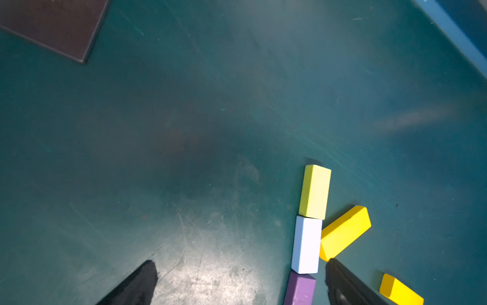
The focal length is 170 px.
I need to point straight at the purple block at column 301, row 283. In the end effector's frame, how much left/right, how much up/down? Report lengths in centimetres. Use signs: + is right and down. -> (7.0, 11.4)
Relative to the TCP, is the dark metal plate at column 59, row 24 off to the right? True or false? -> False.
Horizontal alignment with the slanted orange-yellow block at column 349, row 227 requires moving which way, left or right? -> right
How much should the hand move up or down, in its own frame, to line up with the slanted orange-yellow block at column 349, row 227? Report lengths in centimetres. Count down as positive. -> 8.5
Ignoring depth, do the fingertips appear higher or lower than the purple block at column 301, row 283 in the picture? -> Higher.
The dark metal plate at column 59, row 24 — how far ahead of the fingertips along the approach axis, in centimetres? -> 10.6
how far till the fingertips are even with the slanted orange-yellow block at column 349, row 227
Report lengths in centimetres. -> 10.3
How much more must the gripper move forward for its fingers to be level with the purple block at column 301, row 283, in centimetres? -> 5.3
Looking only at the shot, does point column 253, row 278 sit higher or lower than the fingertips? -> Lower.
